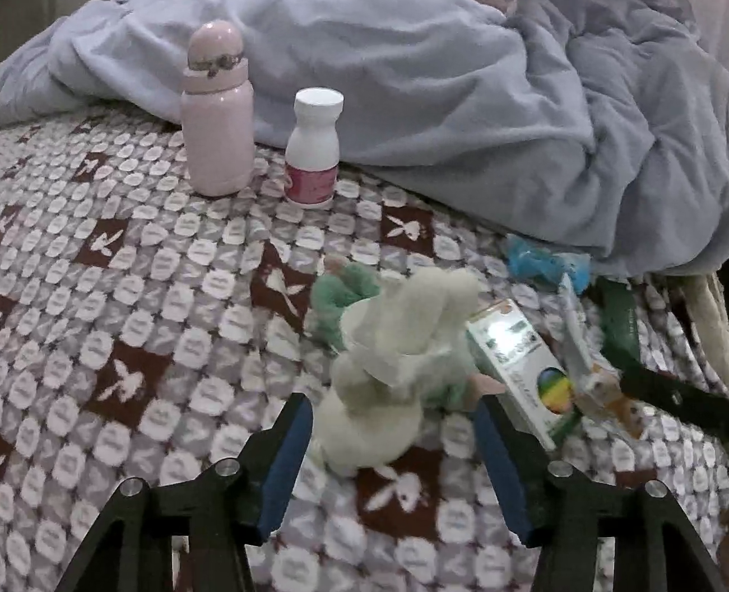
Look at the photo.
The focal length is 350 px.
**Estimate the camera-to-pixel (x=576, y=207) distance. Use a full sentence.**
The camera sees pixel (x=576, y=207) at a depth of 26.1 centimeters.

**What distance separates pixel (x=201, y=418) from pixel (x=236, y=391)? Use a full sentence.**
Pixel (x=201, y=418) and pixel (x=236, y=391) are 2.8 centimeters apart.

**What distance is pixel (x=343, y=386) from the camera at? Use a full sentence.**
The depth of pixel (x=343, y=386) is 14.0 centimeters.

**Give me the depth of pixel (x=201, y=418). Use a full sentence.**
In camera coordinates, pixel (x=201, y=418) has a depth of 18.0 centimeters.

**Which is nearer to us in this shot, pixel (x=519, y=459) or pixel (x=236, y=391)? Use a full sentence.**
Between pixel (x=519, y=459) and pixel (x=236, y=391), the one that comes first in depth is pixel (x=519, y=459).

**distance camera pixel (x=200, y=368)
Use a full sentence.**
From where the picture was taken, pixel (x=200, y=368) is about 20.0 centimeters away.

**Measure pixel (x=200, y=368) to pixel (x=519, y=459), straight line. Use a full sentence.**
Measured in 3D, the distance from pixel (x=200, y=368) to pixel (x=519, y=459) is 19.2 centimeters.

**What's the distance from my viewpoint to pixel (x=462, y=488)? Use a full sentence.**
The distance from the camera to pixel (x=462, y=488) is 17.9 centimeters.

